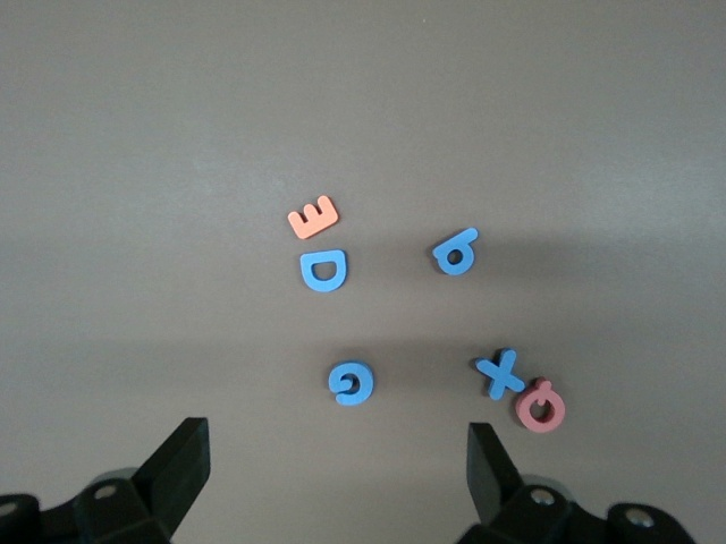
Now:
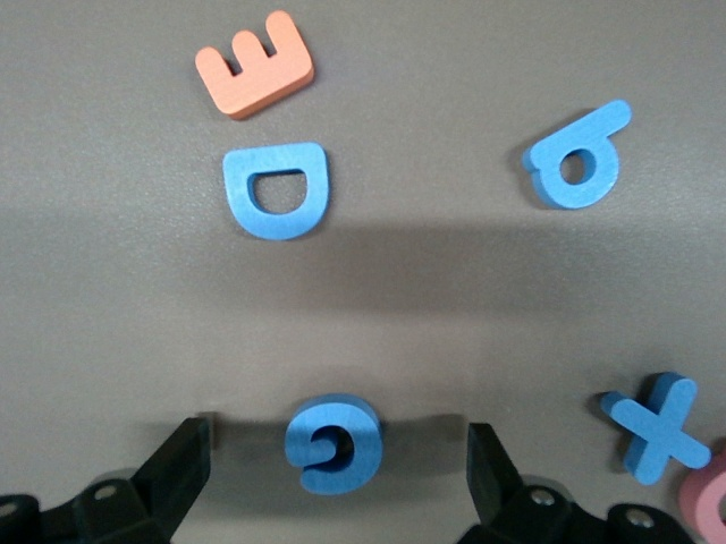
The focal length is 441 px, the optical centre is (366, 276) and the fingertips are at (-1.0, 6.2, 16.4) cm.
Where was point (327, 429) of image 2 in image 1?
[347, 375]
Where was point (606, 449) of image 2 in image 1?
[479, 384]
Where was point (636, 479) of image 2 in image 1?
[491, 398]
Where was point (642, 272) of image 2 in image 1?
[490, 302]
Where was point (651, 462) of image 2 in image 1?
[497, 390]
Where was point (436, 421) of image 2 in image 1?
[398, 371]
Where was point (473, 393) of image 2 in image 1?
[415, 359]
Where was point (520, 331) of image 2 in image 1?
[435, 330]
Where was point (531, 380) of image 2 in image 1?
[442, 353]
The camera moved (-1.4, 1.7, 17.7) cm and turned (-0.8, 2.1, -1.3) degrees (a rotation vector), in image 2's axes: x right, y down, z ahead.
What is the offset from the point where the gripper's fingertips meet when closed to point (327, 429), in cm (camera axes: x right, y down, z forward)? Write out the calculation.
In image 1: (347, 375)
Lens distortion: small
Without the rotation = (347, 375) rotated by (0.8, -2.1, 1.3) degrees = (329, 368)
Shift in y = 368 - 429 = -61 px
Pixels from centre = 368 - 276 = 92 px
Depth = (focal length * move down - pixels from centre * move ahead) / shift = (441 * 1.7 - 92 * 17.7) / (-61) = (749.7 - 1628.4) / (-61) = -878.7 / (-61) = 14.4 cm
Right of the camera = (x - centre x) * depth / focal length = (327 - 366) * 14.4 / 441 = -1.3 cm
Down from the camera = (y - centre y) * depth / focal length = (429 - 276) * 14.4 / 441 = 5.0 cm
Offset = (right, down, depth) - fingertips = (-1.3, 5.0, 14.4) - (-1.0, 6.2, 16.4) = (-0.3, -1.2, -2.0) cm
Is that point where the fingertips would close? maybe
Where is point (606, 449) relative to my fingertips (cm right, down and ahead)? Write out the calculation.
In image 1: (479, 384)
Lens distortion: small
Without the rotation = (479, 384) rotated by (0.8, -2.1, 1.3) degrees = (459, 379)
Shift in x = 459 - 606 = -147 px
Pixels from centre = 459 - 366 = 93 px
Depth = (focal length * move right - pixels from centre * move ahead) / shift = (441 * (-1.4) - 93 * 17.7) / (-147) = (-617.4 - 1646.1) / (-147) = -2263.5 / (-147) = 15.4 cm
Right of the camera = (x - centre x) * depth / focal length = (606 - 366) * 15.4 / 441 = 8.4 cm
Down from the camera = (y - centre y) * depth / focal length = (449 - 276) * 15.4 / 441 = 6.0 cm
Offset = (right, down, depth) - fingertips = (8.4, 6.0, 15.4) - (-1.0, 6.2, 16.4) = (9.4, -0.2, -1.0) cm
Is that point where the fingertips would close? no
